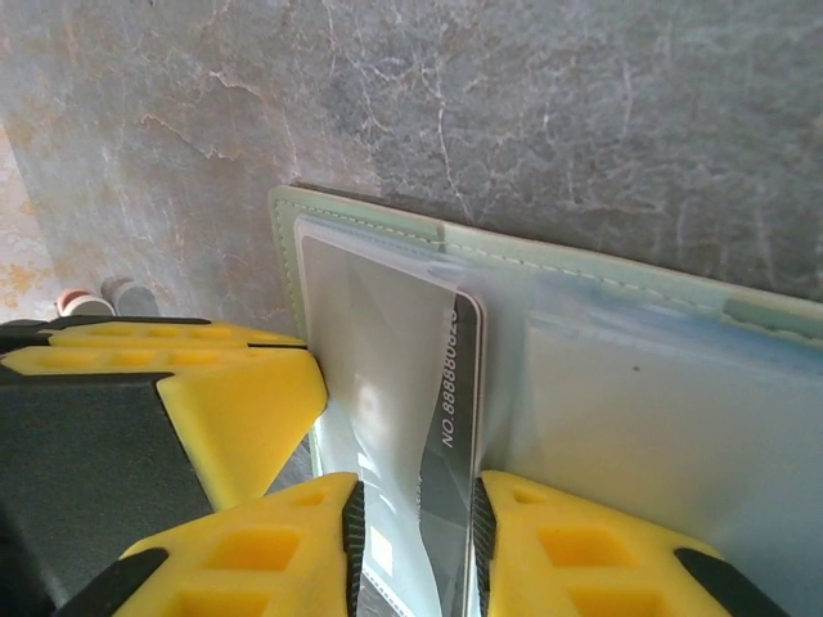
**How far past the fingertips, in the pointing direction, is the dark numbered credit card at <462, 387> (cm)?**
0.6 cm

**how much do i slide the jaws over and up or down so they're lined up on the dark numbered credit card at <462, 387>
Measure in cm.**
Right 0.8 cm, up 2.0 cm

**Right or left: which way to slide the gripper toward the green cover at <605, 273>?**
Right

